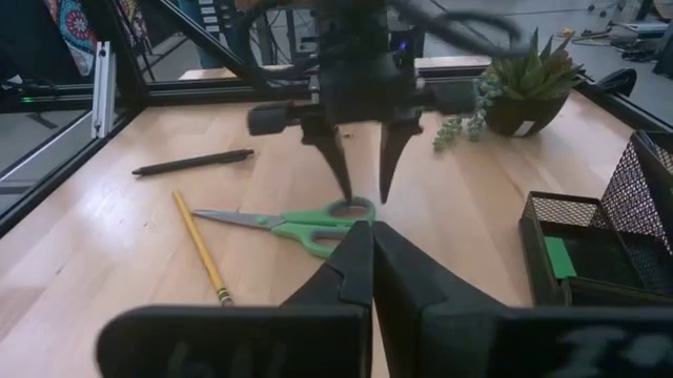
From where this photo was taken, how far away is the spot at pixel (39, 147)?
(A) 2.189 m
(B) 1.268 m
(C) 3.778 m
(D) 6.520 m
A
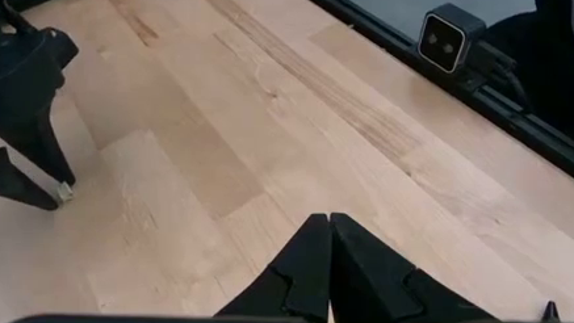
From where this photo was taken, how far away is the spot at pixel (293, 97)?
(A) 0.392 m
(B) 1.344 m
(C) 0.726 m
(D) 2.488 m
A
